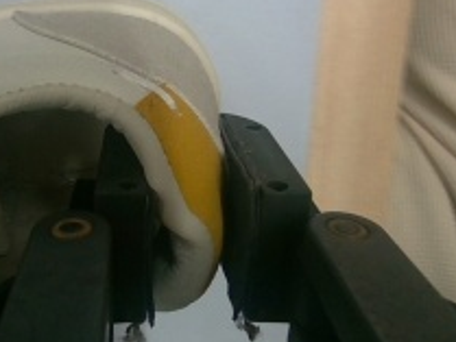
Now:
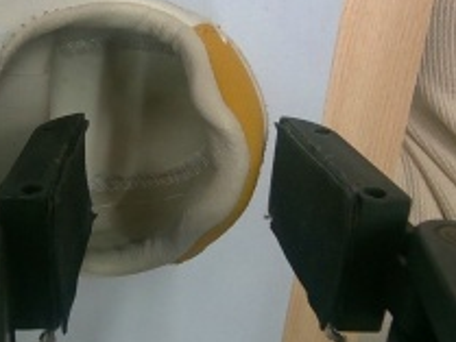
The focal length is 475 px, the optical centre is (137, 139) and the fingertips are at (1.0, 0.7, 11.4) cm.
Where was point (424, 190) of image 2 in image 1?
[425, 164]
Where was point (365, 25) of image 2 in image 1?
out of view
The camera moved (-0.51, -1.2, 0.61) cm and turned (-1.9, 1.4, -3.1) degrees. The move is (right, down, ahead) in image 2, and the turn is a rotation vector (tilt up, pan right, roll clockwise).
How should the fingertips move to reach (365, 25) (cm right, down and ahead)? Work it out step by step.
Match in image 1: out of view, so can't triangulate
Depth by eye ≈ 17.3 cm
Right of the camera = (x - centre x) × depth / focal length = (365 - 137) × 17.3 / 475 = 8.3 cm
Down from the camera = (y - centre y) × depth / focal length = (25 - 139) × 17.3 / 475 = -4.2 cm
From the fingertips = (right, down, depth) - fingertips = (8.3, -4.2, 17.3) - (1.0, 0.7, 11.4) = (7.3, -4.9, 5.9) cm
Is that point where the fingertips would close? no
